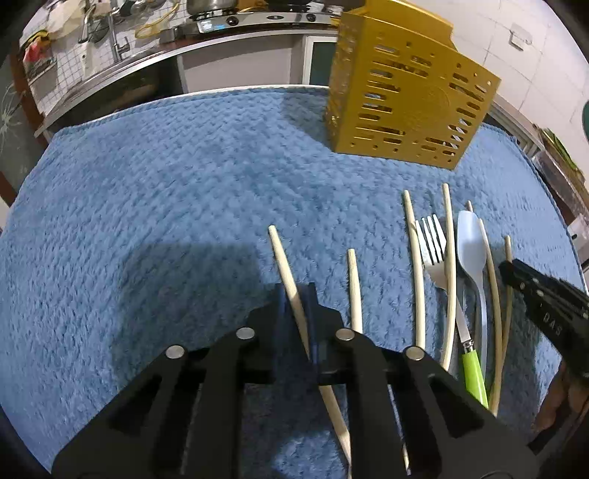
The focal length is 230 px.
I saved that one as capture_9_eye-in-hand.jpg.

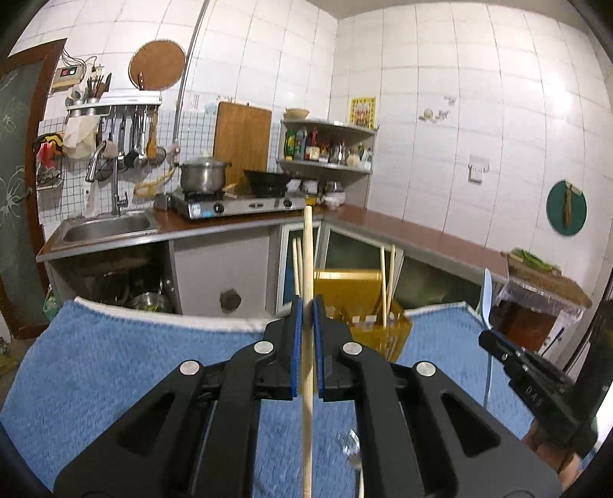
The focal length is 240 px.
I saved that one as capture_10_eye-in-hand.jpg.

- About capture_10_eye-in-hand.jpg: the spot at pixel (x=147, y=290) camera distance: 1087 mm
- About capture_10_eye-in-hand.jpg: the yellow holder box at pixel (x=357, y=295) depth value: 336 mm
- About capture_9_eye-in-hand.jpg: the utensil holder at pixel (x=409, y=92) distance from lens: 142 mm
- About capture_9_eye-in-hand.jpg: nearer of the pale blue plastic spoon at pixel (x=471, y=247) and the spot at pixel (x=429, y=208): the pale blue plastic spoon at pixel (x=471, y=247)
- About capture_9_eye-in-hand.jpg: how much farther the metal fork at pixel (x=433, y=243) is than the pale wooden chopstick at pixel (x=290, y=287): 24 mm
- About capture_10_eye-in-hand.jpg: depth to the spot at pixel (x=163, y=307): 1033 mm
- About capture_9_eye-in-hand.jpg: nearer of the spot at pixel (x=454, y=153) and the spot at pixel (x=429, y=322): the spot at pixel (x=429, y=322)
